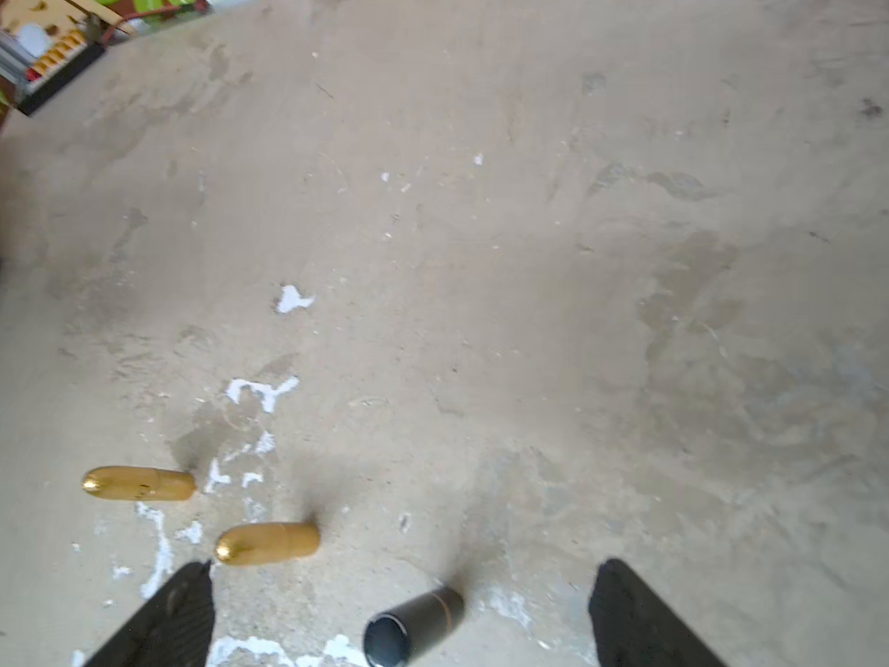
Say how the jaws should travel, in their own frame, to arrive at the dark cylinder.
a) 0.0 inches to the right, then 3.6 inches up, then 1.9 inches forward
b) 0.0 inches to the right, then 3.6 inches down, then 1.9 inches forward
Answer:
b
